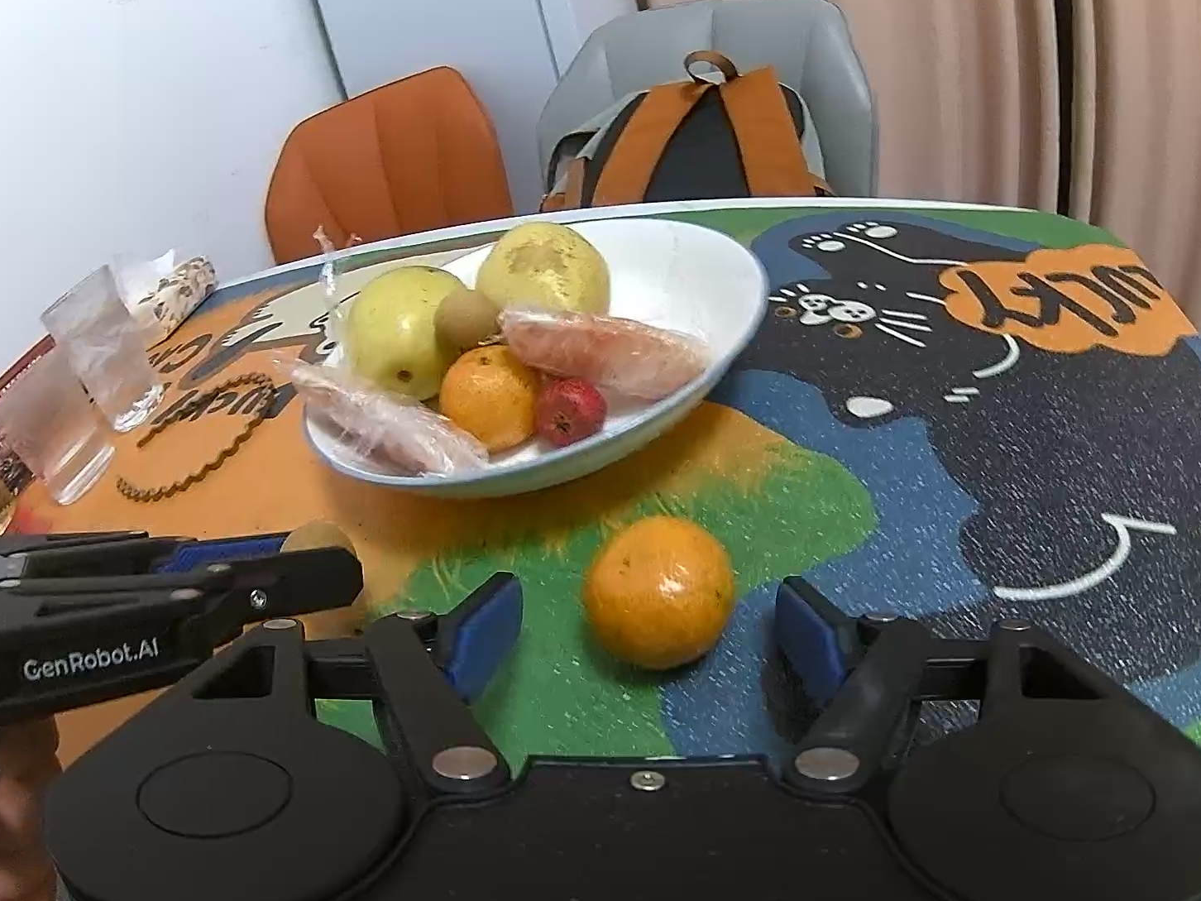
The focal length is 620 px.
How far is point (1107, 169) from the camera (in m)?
1.060
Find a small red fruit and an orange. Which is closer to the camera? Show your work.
Small red fruit: pixel (571, 408), depth ≈ 21.7 cm
Orange: pixel (659, 587), depth ≈ 14.5 cm
Depths: 14.5 < 21.7
Closer to the camera: orange
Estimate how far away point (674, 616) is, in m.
0.143
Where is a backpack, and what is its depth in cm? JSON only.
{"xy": [696, 139], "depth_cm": 65.3}
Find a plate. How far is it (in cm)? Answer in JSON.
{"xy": [681, 277], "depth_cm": 28.7}
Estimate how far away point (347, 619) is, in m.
0.193
